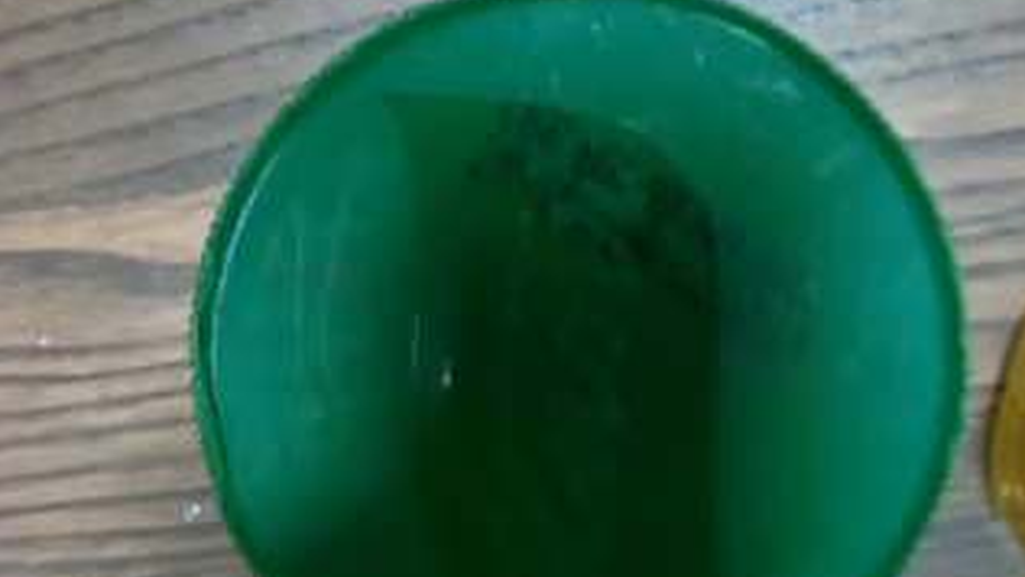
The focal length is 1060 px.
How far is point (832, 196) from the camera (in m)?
0.09
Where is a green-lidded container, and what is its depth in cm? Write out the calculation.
Location: (582, 338)
Edge pixels: (196, 358), (961, 358)
Span in pixels = 961 − 196 = 765 px
Physical span ≈ 6.4 cm
Distance from the camera = focal length × physical span ÷ span in pixels = 1060 × 6.4 ÷ 765 = 8.9 cm
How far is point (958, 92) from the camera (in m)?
0.17
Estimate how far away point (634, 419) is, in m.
0.09
